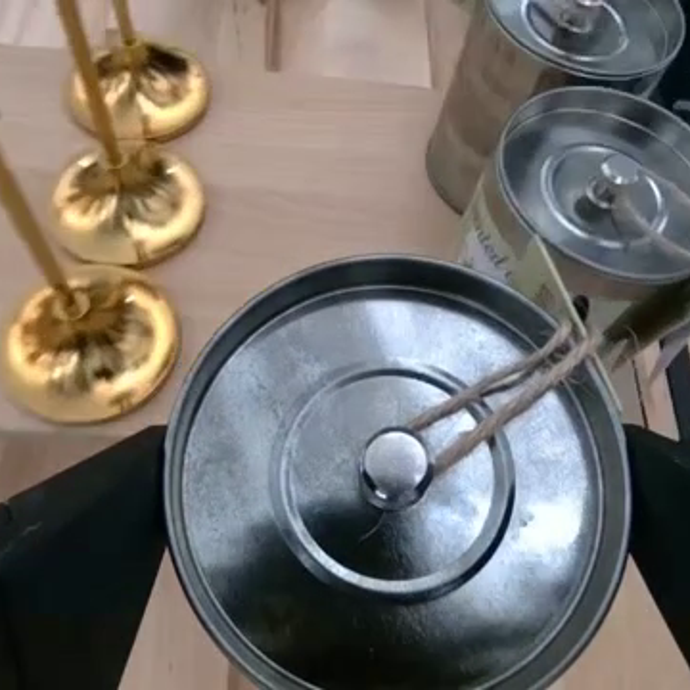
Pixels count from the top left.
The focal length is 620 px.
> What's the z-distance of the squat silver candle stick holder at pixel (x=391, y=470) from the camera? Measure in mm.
95
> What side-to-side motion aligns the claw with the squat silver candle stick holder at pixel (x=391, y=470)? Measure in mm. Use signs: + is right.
-2
